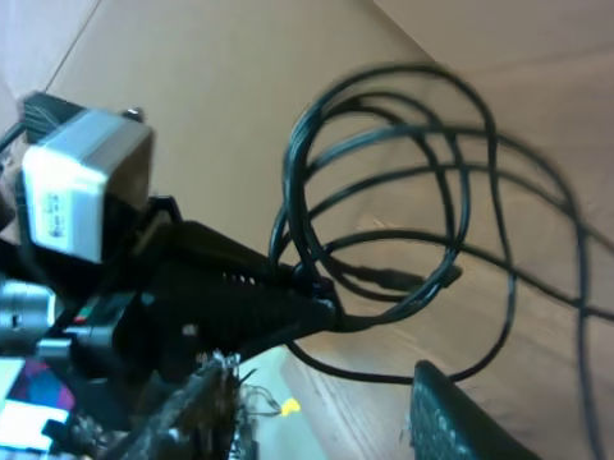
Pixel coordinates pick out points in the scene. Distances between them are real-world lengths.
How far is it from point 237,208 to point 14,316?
2.404 ft

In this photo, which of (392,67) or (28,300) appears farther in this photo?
(392,67)

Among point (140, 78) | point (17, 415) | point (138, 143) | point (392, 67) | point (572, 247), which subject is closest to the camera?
point (138, 143)

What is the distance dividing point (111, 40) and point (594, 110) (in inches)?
32.72

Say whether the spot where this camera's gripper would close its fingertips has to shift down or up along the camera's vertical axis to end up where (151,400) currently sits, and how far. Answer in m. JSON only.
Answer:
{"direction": "down", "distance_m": 0.043}

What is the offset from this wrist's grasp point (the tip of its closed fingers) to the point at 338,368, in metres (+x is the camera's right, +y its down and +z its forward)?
(0.056, 0.233, 0.703)

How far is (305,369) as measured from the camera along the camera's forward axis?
0.92 metres

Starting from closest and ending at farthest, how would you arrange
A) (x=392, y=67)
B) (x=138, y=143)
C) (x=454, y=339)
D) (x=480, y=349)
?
(x=138, y=143)
(x=480, y=349)
(x=454, y=339)
(x=392, y=67)

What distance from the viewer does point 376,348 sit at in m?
0.75

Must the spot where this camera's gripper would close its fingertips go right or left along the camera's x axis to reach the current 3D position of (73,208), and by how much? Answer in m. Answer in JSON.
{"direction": "left", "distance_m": 0.084}

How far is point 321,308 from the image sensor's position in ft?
0.62

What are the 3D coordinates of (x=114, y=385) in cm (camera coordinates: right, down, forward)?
(-7.7, 6.3, 17.1)

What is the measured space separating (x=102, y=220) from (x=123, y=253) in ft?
0.16

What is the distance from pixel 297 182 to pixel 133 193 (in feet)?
0.21

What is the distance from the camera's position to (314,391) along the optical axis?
0.85 meters

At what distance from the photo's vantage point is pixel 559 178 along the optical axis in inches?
22.56

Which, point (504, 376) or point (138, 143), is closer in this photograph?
point (138, 143)

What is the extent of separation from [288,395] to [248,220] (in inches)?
15.74

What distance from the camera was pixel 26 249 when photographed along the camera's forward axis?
0.548 ft

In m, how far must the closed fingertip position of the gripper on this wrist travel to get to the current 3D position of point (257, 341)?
0.10

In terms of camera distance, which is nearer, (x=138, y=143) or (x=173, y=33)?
(x=138, y=143)

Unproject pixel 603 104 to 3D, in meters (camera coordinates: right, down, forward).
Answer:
(0.426, -0.181, 0.569)

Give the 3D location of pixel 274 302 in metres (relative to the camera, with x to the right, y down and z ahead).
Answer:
(-0.014, 0.032, 0.183)

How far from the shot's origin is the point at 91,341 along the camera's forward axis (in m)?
0.16

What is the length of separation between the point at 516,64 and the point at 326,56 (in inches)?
15.42

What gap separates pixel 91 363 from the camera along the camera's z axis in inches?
6.39

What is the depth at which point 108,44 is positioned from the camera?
2.587ft
